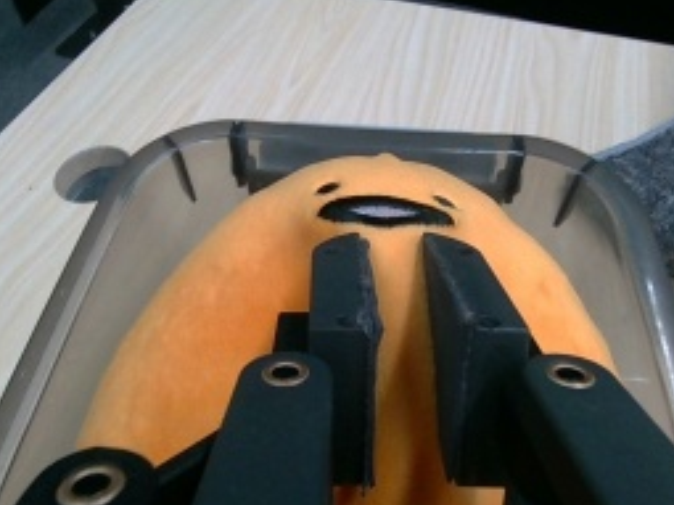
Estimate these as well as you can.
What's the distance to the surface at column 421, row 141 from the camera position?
19.1 cm
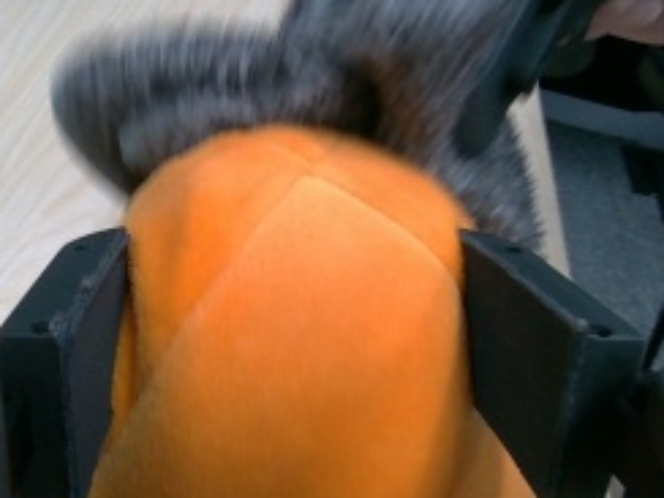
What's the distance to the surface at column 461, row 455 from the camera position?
9.3 cm
